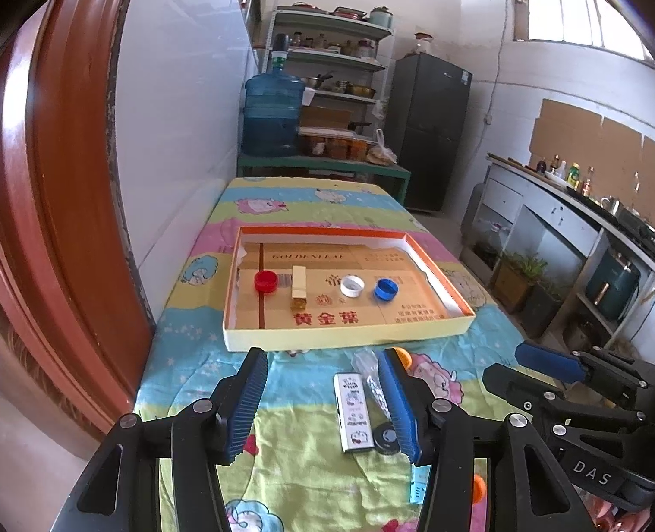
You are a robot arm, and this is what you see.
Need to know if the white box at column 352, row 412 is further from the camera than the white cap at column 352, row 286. No.
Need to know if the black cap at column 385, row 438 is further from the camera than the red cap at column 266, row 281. No.
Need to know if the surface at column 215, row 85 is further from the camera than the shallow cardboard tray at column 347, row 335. Yes.
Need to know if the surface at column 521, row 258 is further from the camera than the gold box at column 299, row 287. Yes.
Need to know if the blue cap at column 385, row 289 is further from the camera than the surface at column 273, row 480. Yes.
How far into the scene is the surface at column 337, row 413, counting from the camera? Estimated at 210 mm.
